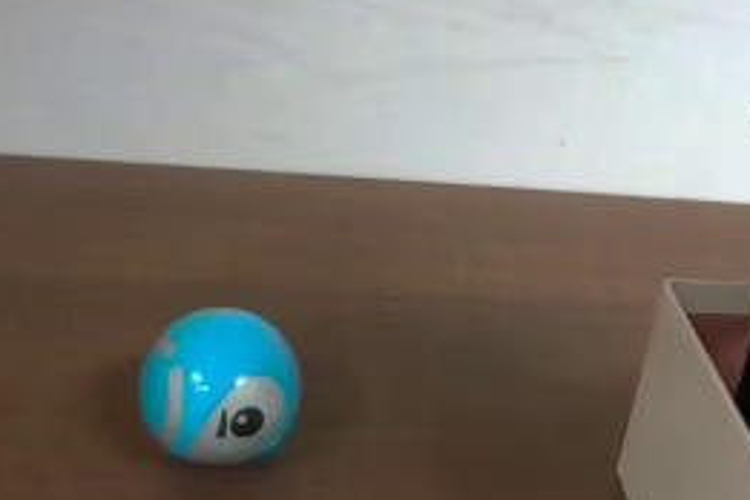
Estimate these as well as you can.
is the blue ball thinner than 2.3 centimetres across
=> Nope.
